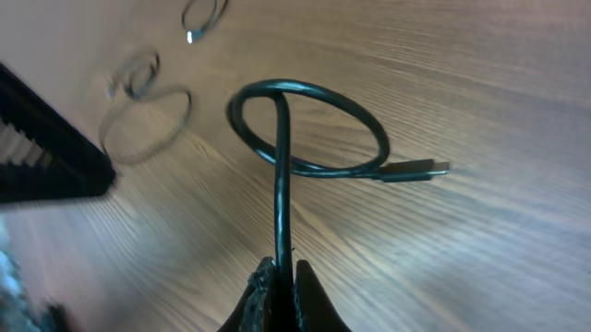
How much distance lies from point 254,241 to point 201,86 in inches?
11.97

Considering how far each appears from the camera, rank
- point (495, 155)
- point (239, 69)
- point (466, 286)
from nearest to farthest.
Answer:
point (466, 286), point (495, 155), point (239, 69)

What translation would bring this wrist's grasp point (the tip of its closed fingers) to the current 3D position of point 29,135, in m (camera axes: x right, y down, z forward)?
(-0.111, -0.047, 0.031)

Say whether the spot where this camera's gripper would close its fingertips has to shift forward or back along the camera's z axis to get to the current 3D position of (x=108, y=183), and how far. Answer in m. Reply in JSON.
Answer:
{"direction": "forward", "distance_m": 0.061}

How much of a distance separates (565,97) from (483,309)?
206 mm

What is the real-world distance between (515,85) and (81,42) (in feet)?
2.829

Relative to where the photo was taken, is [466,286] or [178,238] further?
[178,238]

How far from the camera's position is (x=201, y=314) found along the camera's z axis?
36.9cm

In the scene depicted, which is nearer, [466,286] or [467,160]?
[466,286]

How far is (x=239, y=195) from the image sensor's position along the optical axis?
40.5 centimetres

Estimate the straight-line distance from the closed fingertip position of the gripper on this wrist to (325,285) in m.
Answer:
0.240

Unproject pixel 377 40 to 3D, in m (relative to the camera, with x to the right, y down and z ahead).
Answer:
(0.110, -0.162, 0.391)

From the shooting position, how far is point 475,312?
9.81 inches

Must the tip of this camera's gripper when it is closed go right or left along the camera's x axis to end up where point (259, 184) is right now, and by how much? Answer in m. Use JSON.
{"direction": "left", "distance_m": 0.043}

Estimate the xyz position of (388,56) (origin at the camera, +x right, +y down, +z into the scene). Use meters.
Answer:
(0.119, -0.134, 0.374)

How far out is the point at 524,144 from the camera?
0.275 meters

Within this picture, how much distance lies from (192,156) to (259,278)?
428mm

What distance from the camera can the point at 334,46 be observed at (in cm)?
42.1

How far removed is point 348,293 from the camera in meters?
0.300

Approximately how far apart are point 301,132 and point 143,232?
0.297 metres

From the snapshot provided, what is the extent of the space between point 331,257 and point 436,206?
11.9 cm

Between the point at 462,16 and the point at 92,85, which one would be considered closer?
the point at 462,16

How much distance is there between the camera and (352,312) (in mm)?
292

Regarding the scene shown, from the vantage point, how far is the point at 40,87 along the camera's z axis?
0.687 meters

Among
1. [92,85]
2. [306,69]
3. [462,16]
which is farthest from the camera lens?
[92,85]

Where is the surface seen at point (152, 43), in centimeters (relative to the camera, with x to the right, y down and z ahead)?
(-31.4, -26.9, 66.7)

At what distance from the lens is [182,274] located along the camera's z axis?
1.329 ft
